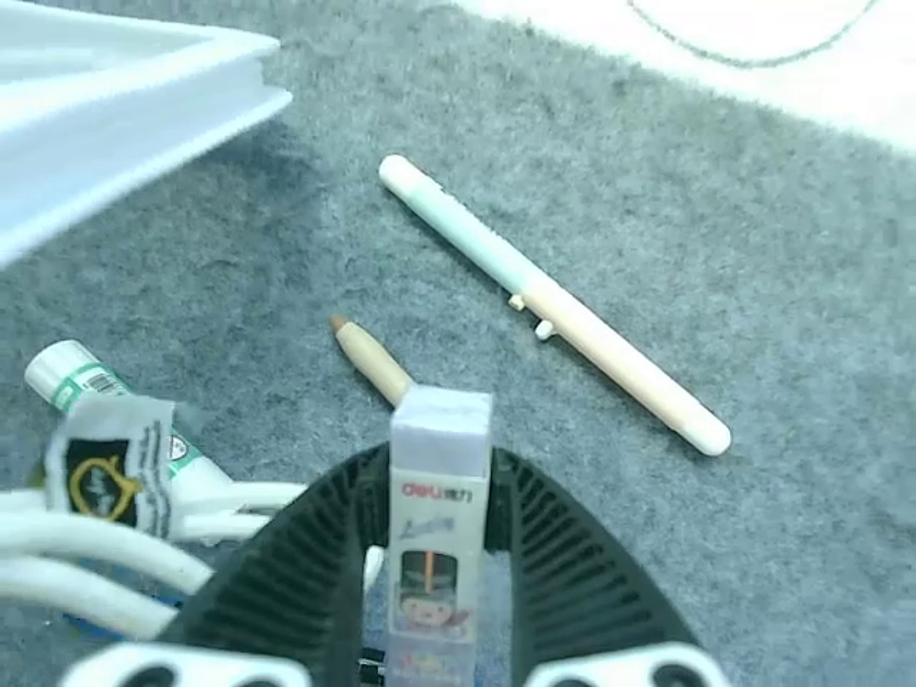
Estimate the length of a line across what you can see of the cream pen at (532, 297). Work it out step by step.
Physical size ≈ 14.2 cm
Edge pixels: (379, 171), (720, 453)
Size in pixels = √((720 - 379)² + (453 - 171)²) = 442 px
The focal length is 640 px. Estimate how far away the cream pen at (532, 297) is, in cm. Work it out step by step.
Depth = focal length · physical size / size in pixels = 640 · 14.2 / 442 = 20.6 cm
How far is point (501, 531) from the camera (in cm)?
11.6
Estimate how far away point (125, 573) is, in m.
0.215
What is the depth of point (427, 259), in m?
0.218
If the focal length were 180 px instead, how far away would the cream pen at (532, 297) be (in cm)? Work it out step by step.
Depth = focal length · physical size / size in pixels = 180 · 14.2 / 442 = 5.8 cm
